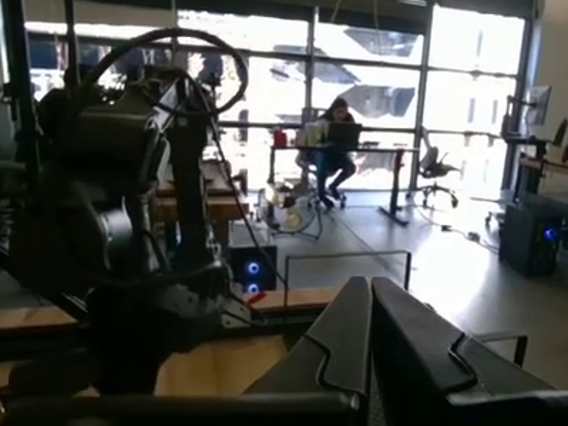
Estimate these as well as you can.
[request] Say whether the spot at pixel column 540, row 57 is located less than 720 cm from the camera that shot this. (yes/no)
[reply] Yes
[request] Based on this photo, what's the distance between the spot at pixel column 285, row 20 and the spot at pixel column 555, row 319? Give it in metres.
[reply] About 3.54 m
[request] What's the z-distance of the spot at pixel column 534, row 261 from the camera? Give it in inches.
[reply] About 133 in
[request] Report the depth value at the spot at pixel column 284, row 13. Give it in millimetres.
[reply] About 4521 mm
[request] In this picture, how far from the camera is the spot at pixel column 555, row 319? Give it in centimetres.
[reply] About 274 cm
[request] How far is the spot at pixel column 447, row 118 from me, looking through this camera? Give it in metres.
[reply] About 4.90 m
